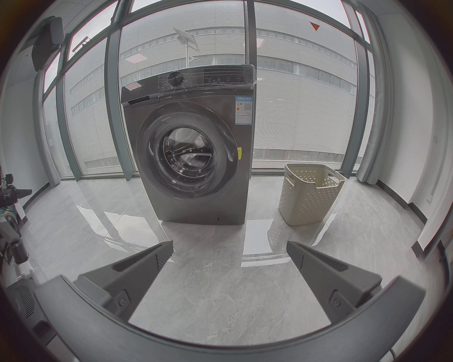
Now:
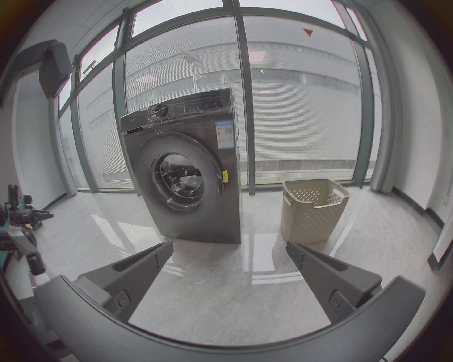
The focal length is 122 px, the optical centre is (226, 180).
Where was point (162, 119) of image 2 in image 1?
[175, 88]
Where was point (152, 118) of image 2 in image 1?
[163, 87]
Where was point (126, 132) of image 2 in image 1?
[127, 103]
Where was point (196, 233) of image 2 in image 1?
[199, 215]
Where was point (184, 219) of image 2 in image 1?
[188, 200]
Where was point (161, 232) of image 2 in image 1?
[159, 217]
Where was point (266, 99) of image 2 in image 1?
[268, 86]
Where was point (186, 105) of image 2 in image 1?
[205, 76]
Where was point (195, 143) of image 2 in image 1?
[211, 117]
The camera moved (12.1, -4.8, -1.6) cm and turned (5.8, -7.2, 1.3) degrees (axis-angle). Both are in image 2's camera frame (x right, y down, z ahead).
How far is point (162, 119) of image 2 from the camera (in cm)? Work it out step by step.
In image 1: (175, 88)
Lens distortion: too large to triangulate
Estimated depth ~ 45.0 cm
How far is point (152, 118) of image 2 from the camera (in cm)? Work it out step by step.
In image 1: (163, 87)
Lens distortion: too large to triangulate
Estimated depth ~ 45.4 cm
